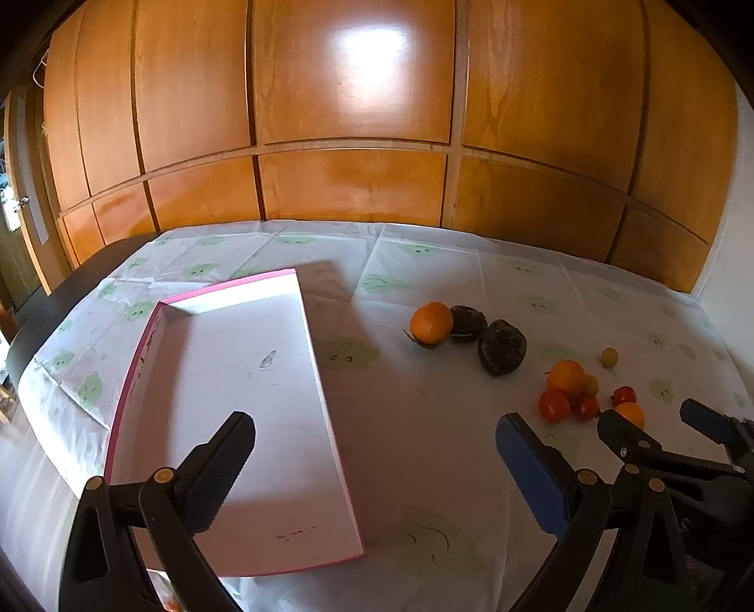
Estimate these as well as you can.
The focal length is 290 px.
Operator: please estimate depth for the pink-edged white tray
A) 127 mm
B) 263 mm
Robot: B
Operator: Do you know how wide the orange at pixel (430, 326) is?
A) 38 mm
B) 55 mm
C) 18 mm
D) 26 mm
Robot: A
